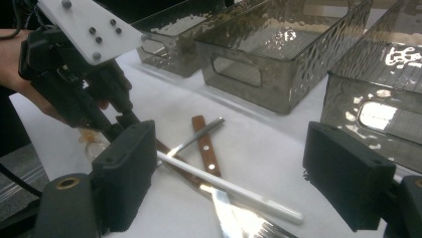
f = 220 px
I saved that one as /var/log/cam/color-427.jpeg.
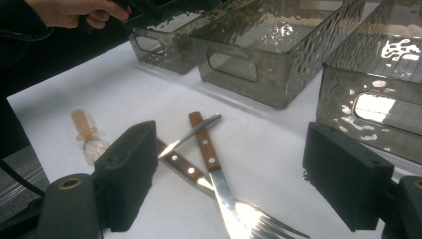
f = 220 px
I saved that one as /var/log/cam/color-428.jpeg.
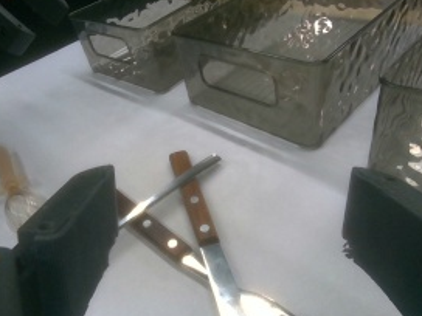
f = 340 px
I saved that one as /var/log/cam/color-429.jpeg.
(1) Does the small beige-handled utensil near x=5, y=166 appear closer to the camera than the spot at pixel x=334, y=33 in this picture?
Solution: Yes.
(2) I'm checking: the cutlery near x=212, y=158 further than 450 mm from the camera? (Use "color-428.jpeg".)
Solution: No.
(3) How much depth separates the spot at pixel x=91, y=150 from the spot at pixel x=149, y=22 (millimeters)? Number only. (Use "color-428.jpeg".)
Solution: 165
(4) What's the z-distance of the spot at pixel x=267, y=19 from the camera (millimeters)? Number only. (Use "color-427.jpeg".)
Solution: 421
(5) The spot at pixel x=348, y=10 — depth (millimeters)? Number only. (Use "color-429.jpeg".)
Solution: 447
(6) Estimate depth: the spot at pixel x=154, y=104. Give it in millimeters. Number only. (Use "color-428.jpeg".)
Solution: 331
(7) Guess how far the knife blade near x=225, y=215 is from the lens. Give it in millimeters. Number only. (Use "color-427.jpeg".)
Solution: 189
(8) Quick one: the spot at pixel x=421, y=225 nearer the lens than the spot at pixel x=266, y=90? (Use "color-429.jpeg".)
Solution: Yes.
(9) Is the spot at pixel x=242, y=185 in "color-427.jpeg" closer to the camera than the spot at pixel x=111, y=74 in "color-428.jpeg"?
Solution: Yes.
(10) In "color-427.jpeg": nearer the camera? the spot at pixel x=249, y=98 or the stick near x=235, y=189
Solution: stick near x=235, y=189
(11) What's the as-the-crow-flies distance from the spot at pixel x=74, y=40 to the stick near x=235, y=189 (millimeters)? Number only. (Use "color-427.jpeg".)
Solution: 177
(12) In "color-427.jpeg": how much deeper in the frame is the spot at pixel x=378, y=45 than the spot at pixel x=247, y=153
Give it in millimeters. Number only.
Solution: 66
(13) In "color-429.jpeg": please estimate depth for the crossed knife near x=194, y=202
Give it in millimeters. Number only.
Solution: 238
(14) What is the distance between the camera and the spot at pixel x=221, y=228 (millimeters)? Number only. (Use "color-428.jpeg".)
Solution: 180
